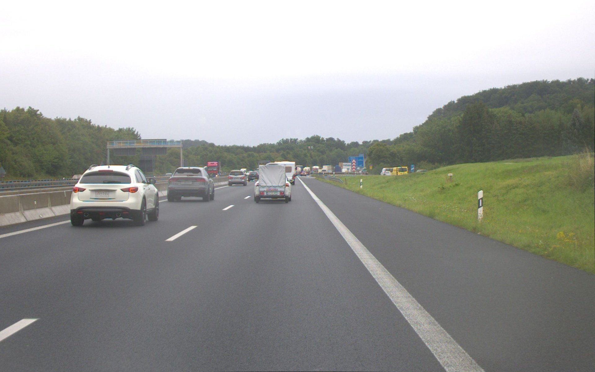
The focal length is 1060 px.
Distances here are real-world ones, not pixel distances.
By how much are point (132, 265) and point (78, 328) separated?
6588 mm

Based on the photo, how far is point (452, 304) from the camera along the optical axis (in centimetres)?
1231

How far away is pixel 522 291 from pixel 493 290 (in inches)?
14.5

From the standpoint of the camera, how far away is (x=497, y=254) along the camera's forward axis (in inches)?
766

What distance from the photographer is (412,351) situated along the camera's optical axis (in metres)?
9.01

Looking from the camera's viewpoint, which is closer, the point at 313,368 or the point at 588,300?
the point at 313,368

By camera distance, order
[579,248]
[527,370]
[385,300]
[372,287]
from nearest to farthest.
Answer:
[527,370], [385,300], [372,287], [579,248]

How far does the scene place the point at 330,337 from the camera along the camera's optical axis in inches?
386

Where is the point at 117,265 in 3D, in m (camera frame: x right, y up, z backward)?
(-2.82, -1.32, -16.86)

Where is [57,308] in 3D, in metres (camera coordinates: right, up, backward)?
(-2.60, -1.37, -11.59)

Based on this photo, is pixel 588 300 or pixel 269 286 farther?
pixel 269 286

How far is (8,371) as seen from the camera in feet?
26.3

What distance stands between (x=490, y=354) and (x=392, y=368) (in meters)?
1.05

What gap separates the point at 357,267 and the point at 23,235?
1056cm

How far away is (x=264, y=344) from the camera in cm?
932

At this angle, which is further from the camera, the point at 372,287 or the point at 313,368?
the point at 372,287

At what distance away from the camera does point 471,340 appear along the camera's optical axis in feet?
31.4

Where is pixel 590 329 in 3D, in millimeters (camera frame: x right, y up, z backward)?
(2837, -1404, -10200)

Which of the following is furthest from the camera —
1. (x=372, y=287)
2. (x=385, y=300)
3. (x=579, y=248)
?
(x=579, y=248)

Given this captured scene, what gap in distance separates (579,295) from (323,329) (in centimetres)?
428

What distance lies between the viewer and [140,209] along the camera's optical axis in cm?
2730

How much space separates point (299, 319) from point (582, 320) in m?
2.92

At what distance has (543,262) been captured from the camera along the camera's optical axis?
17.9 meters
